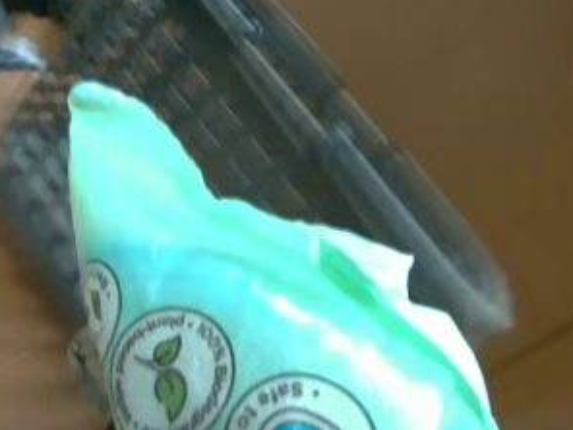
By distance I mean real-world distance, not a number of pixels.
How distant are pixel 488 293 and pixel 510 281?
0.39 metres

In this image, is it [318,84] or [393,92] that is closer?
[318,84]

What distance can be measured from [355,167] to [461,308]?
0.11 meters

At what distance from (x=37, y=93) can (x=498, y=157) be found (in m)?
0.58

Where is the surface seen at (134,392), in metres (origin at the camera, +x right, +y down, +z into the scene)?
(-0.017, 0.020, 0.071)

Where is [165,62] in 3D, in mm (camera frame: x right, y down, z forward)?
(-89, -112, 451)

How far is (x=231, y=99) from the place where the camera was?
0.44 meters

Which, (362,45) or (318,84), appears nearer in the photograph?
(318,84)

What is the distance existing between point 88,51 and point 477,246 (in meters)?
0.42

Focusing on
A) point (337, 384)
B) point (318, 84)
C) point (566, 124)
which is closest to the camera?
point (337, 384)

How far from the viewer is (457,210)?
0.85 meters

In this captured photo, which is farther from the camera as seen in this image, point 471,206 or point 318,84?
point 471,206

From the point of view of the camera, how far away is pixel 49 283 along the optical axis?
536mm

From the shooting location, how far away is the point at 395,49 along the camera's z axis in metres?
0.84

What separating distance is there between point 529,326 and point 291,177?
1.836 feet

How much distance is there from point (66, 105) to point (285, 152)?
0.636 ft

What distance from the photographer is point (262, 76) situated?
0.42 m

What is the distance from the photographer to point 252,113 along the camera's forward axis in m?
0.43

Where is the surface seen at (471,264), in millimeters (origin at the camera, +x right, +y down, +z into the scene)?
(178, 47, 623)

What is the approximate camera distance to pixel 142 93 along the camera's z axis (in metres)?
0.46

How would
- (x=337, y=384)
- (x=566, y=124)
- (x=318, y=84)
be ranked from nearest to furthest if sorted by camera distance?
(x=337, y=384)
(x=318, y=84)
(x=566, y=124)

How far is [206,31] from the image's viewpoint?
433mm

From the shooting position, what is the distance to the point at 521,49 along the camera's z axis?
0.81 meters
